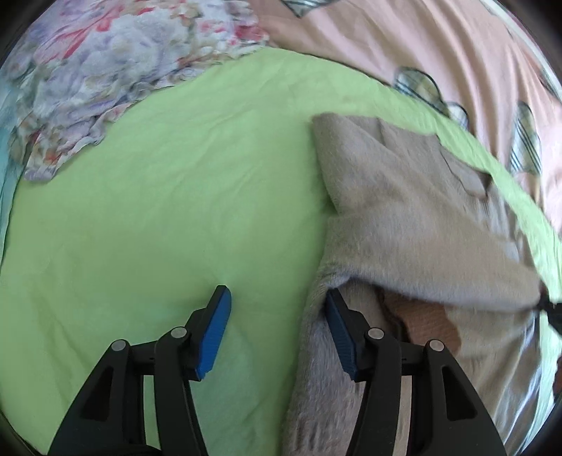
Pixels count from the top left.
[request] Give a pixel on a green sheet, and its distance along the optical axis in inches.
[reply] column 158, row 210, 5 in
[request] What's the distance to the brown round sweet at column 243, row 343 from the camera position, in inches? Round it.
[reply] No brown round sweet in view, so I can't say.
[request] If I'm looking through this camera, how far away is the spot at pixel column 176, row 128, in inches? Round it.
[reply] ~7 in
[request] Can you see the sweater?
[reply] yes
